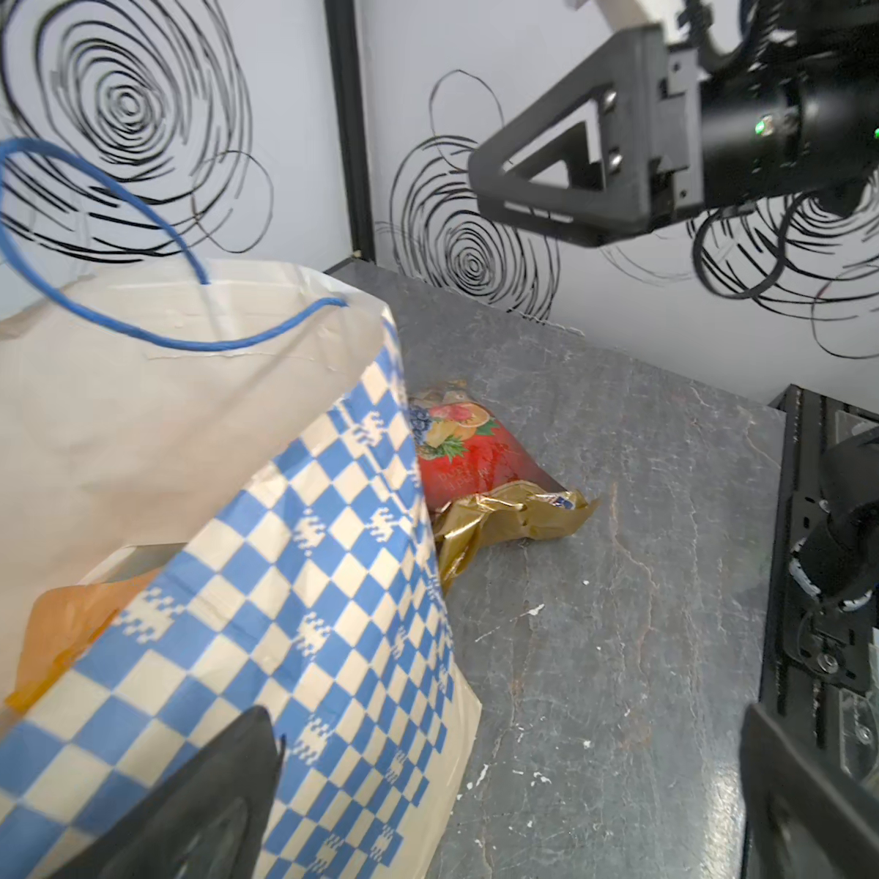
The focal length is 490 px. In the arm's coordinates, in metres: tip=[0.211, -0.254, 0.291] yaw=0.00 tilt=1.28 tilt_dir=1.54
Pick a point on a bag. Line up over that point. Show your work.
Bag: pixel (39, 444)
Going straight down, the gripper lands: below the image
Error right in the image ≈ -0.252 m
Error up in the image ≈ 0.172 m
Image right, in the arm's axes = (cos(yaw), sin(yaw)) = (cos(0.00), sin(0.00)) = (1.000, 0.000)
Image up, in the arm's axes = (-sin(yaw), cos(yaw)) = (0.000, 1.000)
Move = error right × image right + error up × image up = -0.252 × (1.000, 0.000) + 0.172 × (0.000, 1.000) = (-0.252, 0.172) m
New position = tip + move = (0.211, -0.254) + (-0.252, 0.172) = (-0.041, -0.082) m
Distance to move = √((-0.252)² + 0.172²) = 0.305 m
Lined up to begin with (within 0.02 m)? 0.305 ≥ 0.02, so no
